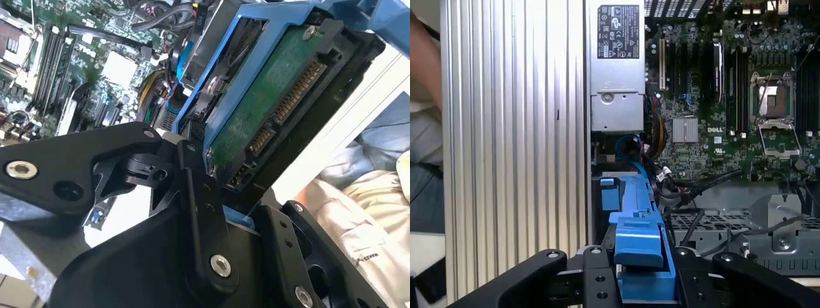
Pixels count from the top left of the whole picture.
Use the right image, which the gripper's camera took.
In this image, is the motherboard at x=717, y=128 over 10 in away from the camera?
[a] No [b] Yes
[b]
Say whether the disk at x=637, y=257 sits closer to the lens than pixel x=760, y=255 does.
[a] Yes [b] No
[a]
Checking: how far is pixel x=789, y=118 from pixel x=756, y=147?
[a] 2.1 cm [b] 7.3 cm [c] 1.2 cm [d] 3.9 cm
[b]
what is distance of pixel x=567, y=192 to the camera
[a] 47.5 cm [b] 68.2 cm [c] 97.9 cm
[a]
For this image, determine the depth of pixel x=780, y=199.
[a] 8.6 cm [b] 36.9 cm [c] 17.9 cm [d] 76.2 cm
[b]
